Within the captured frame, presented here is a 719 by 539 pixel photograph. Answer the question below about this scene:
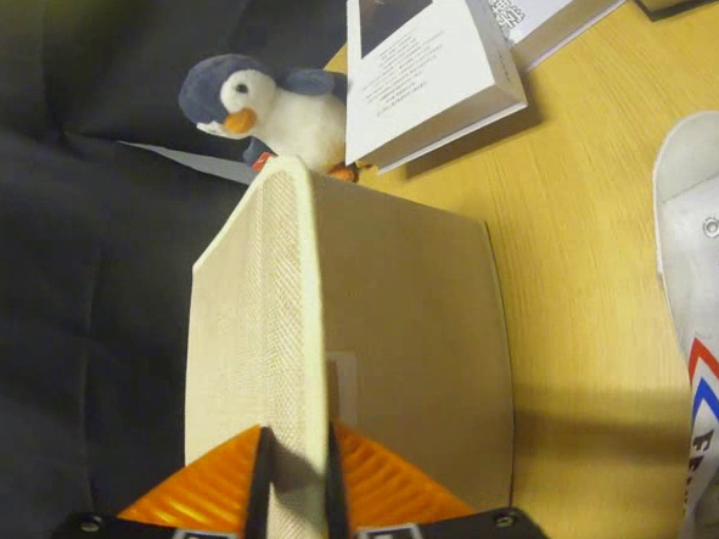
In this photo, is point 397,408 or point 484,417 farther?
point 484,417

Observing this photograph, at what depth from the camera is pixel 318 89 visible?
1.179 ft

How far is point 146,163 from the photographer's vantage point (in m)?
0.93

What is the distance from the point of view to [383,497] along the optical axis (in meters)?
0.09

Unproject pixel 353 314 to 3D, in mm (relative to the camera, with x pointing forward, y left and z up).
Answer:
(168, 2, -22)

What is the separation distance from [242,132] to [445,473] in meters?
0.38

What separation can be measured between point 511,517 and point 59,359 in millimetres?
950

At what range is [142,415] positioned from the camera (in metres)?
0.76

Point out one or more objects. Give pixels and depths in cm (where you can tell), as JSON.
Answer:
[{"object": "desk", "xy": [589, 177], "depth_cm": 22.1}, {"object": "box lid", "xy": [268, 323]}]

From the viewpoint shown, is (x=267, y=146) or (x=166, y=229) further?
(x=166, y=229)

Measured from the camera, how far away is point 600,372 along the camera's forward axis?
0.657 ft

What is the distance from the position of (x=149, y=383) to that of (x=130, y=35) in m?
0.87

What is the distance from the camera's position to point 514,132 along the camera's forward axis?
0.27 m

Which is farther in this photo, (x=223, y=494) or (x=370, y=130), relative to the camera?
(x=370, y=130)

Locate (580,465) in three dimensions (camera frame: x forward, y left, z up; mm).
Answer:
(191, -143, -137)

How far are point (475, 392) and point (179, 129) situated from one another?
38.24 inches

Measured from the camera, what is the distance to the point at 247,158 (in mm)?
473

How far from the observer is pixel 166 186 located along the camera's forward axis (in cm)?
94.7
